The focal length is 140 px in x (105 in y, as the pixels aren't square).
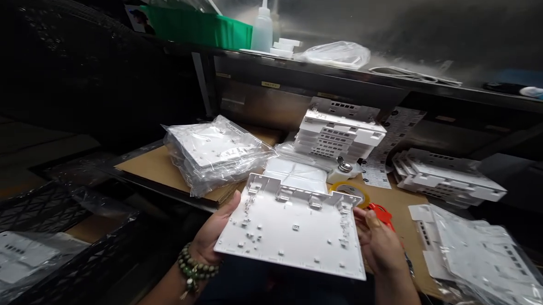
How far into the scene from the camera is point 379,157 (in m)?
0.58

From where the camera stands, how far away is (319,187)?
45.3cm

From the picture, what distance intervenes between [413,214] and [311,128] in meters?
0.47

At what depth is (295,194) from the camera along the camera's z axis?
28.8cm

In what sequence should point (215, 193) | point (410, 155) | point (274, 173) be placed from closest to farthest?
point (215, 193) < point (274, 173) < point (410, 155)

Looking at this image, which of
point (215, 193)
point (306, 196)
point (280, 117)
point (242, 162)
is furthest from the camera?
point (280, 117)

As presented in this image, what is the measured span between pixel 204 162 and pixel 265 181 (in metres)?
0.14

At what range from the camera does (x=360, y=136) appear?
0.39m

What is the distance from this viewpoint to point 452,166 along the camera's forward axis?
502 mm

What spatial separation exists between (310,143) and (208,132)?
1.045 ft

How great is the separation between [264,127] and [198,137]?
1.398 feet

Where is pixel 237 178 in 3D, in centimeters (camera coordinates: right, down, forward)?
(-9.0, 9.2, 38.9)

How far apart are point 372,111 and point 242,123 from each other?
0.59 metres

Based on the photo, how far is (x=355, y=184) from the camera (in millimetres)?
443

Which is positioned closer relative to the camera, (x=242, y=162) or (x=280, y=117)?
(x=242, y=162)

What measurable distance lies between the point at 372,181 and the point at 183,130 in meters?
0.68

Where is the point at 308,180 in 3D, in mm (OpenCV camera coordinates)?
(124, 126, 476)

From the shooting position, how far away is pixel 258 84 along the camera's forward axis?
25.73 inches

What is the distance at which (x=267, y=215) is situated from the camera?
0.25m

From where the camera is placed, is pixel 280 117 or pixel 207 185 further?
pixel 280 117

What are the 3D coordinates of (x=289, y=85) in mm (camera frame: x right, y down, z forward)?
(76, -364, 607)

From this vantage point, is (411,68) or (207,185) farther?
(411,68)

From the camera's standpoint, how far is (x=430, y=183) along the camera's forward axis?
0.44 metres
